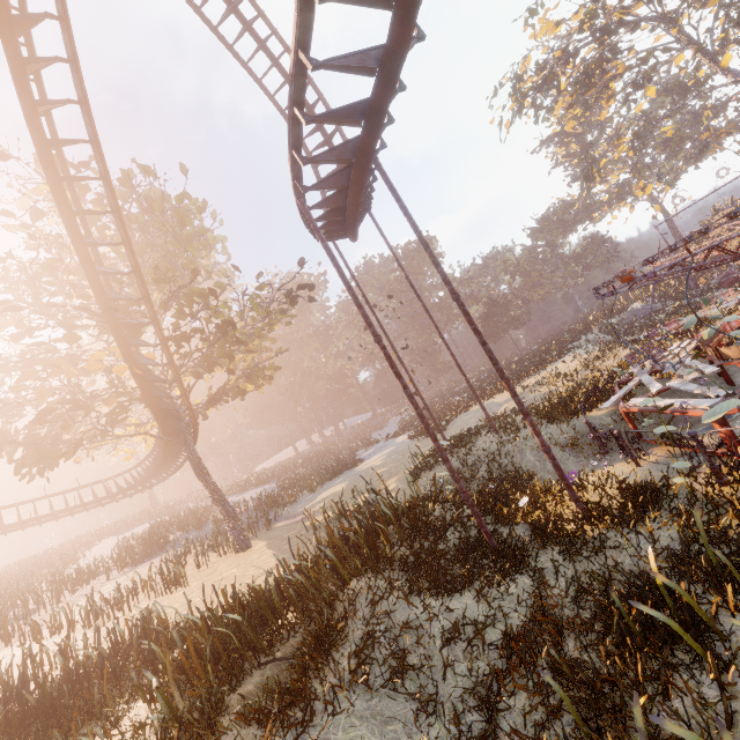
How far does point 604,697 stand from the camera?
180 inches

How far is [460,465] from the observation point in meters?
14.3

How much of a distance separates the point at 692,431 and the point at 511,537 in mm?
4068

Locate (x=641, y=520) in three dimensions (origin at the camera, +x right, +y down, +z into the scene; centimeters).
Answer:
(500, 278, 682)

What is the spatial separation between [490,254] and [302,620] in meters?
77.1

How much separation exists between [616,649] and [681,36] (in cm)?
4536

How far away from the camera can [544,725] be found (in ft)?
14.8

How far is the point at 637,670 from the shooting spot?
14.5ft

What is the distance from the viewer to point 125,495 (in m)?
29.4

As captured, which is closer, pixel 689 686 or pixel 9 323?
pixel 689 686

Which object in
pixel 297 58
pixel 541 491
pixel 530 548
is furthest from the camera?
pixel 541 491

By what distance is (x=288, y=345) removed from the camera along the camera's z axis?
2539 inches

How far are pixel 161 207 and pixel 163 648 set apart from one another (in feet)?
54.5

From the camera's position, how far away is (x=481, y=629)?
587 centimetres

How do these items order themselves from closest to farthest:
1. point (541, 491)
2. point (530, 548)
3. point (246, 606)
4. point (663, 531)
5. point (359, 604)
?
point (663, 531) → point (359, 604) → point (530, 548) → point (541, 491) → point (246, 606)

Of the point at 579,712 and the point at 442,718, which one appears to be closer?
the point at 579,712

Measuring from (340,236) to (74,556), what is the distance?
34.5 m

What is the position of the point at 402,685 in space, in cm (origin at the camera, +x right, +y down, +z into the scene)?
(50, 479, 563)

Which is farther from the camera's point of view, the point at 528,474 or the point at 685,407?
the point at 528,474

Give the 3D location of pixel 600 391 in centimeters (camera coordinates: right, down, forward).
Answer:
(904, 84, 1450)

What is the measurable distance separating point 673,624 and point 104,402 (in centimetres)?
1711

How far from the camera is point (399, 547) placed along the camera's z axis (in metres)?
8.41

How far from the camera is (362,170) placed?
296 inches
